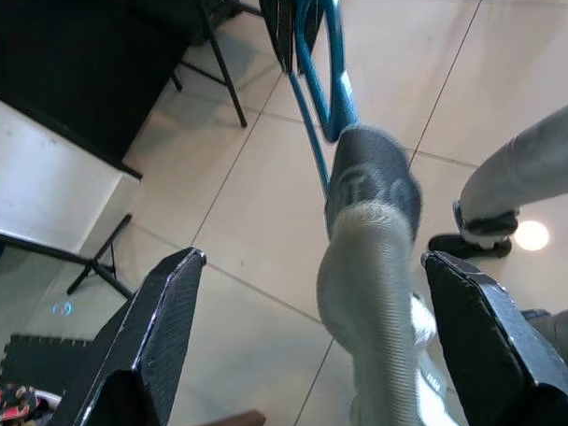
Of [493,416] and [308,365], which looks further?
[308,365]

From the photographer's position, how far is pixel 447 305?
94 mm

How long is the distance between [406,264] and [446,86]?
3.770 feet

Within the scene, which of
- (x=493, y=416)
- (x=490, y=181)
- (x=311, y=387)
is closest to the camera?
(x=493, y=416)

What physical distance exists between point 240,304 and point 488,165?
72.8 centimetres

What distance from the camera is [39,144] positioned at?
1.02 m

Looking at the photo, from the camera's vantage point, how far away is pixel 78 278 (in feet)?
3.95

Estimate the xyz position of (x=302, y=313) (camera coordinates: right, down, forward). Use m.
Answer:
(0.047, 0.268, 1.019)

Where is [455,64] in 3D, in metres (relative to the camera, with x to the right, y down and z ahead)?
(0.507, -0.439, 1.112)

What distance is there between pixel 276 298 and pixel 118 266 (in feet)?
1.79

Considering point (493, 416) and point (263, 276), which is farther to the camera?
point (263, 276)

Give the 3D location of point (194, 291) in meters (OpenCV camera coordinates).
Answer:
(-0.026, 0.023, 0.109)

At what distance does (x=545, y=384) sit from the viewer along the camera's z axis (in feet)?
0.21

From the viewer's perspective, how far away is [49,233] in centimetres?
111.0

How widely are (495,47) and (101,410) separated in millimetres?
1296

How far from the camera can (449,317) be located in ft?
0.30

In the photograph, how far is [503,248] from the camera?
2.981ft

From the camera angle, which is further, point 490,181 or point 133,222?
point 133,222

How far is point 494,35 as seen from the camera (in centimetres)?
108.3

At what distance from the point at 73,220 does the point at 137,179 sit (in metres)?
0.25

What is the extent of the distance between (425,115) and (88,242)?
111.7 centimetres

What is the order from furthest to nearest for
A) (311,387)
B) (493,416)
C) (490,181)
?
(311,387)
(490,181)
(493,416)

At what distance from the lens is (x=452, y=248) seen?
0.93 metres
